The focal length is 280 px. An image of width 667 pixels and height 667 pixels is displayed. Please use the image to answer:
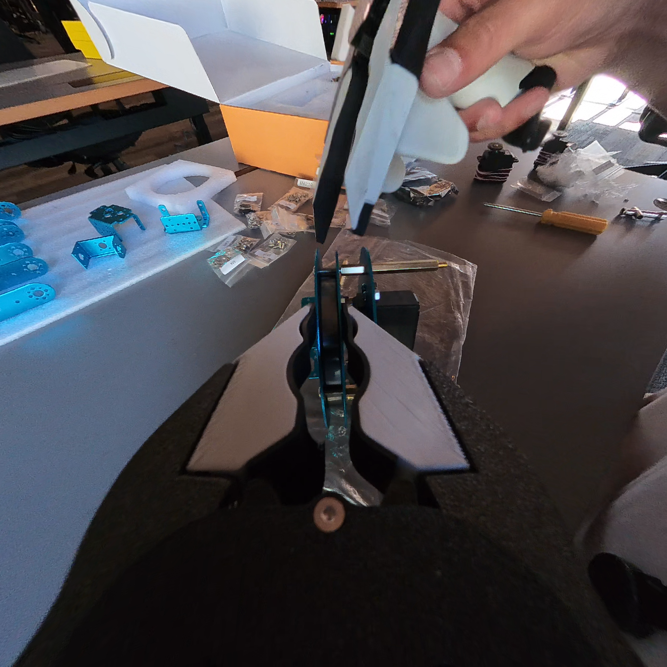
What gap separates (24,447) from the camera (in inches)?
8.48

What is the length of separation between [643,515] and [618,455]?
4.4cm

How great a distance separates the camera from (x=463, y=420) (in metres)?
0.074

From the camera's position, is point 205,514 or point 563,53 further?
point 563,53

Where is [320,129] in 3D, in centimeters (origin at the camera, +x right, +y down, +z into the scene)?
(-1.8, -28.1, 38.5)

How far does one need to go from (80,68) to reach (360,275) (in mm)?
1552

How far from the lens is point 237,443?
6.8 cm

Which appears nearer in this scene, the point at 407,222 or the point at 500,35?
the point at 500,35

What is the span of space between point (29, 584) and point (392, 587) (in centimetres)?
25.4

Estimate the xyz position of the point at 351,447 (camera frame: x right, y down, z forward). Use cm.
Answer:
(0.5, 3.3, 8.1)

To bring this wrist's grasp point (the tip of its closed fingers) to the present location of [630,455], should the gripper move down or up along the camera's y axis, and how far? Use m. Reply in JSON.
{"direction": "down", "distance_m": 0.101}

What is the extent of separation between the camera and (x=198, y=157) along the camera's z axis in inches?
20.80

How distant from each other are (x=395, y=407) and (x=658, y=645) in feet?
0.652

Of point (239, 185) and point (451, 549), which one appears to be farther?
point (239, 185)

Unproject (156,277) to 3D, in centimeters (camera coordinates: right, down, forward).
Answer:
(-20.8, -6.6, 32.9)

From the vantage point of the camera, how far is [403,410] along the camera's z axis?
0.077 metres

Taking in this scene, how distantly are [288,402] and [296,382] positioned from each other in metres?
0.016

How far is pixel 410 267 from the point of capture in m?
0.161

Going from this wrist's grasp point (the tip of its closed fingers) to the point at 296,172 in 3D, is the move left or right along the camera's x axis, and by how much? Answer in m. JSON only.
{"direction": "left", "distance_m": 0.061}

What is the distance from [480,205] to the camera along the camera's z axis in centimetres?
39.7

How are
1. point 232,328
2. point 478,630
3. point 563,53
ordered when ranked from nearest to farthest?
point 478,630
point 563,53
point 232,328

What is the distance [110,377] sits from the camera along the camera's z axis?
0.823 ft

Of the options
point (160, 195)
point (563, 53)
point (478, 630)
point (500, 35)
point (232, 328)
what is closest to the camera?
point (478, 630)

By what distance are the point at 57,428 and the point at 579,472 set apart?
39.3 centimetres

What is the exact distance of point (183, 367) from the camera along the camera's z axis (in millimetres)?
255

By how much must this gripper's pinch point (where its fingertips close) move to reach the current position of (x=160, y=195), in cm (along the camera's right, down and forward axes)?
(-24.8, -18.3, 24.8)

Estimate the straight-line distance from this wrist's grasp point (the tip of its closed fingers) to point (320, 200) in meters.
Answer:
0.079
